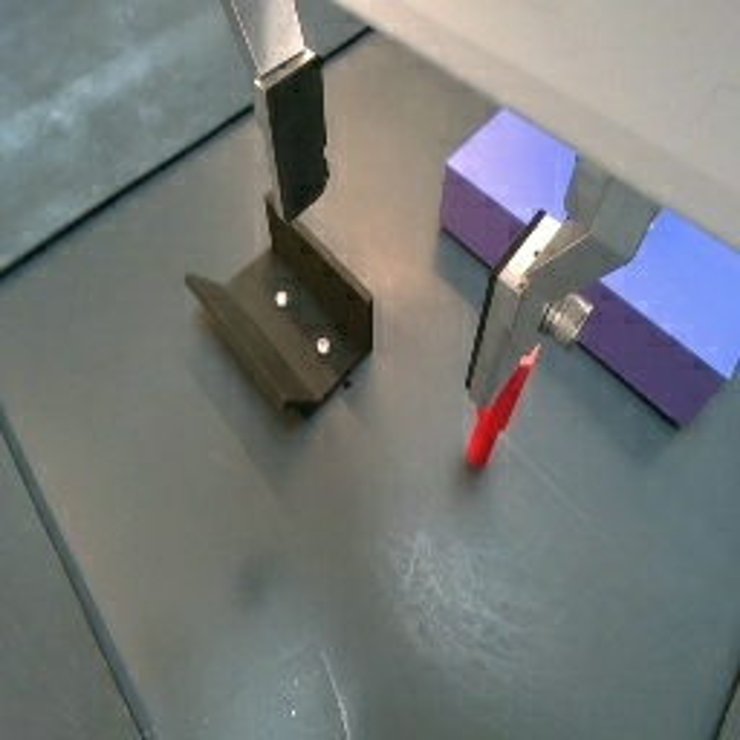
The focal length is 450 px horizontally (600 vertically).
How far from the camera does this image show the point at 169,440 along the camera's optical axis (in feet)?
1.065

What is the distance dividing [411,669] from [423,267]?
240 mm

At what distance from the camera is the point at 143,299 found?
1.249 ft

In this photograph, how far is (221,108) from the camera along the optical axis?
1.558 ft

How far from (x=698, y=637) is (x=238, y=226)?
1.355ft

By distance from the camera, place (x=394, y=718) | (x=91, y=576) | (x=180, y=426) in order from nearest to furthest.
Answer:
(x=394, y=718)
(x=91, y=576)
(x=180, y=426)

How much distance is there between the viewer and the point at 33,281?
38.9cm

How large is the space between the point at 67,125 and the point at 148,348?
190mm

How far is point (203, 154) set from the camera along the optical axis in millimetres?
463

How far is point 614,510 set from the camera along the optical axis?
30.1 cm

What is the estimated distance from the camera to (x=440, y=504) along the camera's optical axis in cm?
30.4

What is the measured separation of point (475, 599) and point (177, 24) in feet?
1.582

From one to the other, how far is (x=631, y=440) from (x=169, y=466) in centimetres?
33.1

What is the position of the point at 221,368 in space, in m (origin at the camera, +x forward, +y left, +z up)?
(0.351, 0.109, 0.001)

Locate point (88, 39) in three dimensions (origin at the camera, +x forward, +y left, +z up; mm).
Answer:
(413, 253, 230)

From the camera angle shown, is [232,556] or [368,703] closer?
[368,703]

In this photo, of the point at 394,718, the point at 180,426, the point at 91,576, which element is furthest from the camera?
the point at 180,426

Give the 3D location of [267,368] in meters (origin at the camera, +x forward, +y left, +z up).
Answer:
(0.312, 0.065, 0.001)

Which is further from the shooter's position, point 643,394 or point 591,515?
point 643,394

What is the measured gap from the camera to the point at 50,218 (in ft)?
1.328

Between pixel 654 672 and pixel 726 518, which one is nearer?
pixel 654 672

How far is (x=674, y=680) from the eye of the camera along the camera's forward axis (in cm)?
25.9
